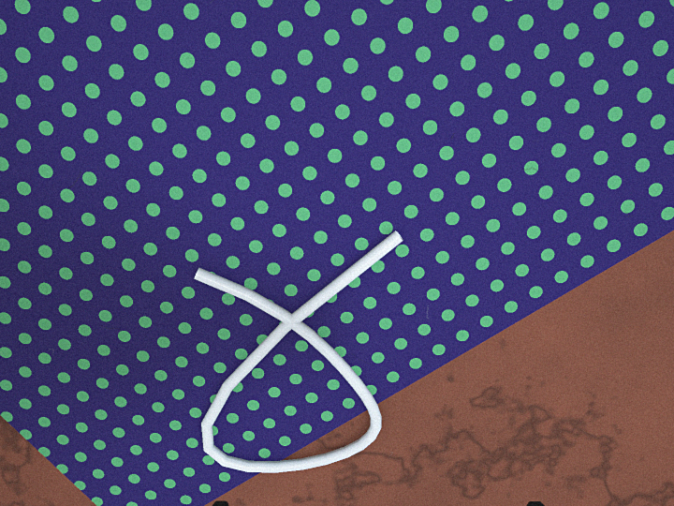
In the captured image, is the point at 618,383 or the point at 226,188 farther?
the point at 618,383

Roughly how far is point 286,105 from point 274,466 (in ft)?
0.48

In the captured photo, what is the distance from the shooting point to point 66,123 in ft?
0.69

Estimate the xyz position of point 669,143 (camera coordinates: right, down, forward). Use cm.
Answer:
(11.5, -3.8, 21.2)

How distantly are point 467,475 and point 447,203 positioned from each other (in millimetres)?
123

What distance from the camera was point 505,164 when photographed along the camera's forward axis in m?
0.21

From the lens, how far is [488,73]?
0.20 metres

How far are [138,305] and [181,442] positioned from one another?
0.07m

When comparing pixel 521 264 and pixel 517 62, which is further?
pixel 521 264

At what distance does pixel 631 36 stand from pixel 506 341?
0.12 m

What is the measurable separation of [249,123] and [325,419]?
0.404 feet

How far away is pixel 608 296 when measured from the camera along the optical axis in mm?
233

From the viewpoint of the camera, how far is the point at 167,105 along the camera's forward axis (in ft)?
0.68

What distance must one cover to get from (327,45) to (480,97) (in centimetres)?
5.4

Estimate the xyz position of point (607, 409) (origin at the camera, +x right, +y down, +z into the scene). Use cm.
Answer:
(11.1, 6.4, 25.1)

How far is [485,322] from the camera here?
236 millimetres

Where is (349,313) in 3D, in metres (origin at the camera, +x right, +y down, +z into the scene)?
(0.005, 0.023, 0.235)

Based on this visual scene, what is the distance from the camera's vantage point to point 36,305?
0.766ft

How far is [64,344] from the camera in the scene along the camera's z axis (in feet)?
0.79

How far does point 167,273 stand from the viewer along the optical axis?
22.9 centimetres
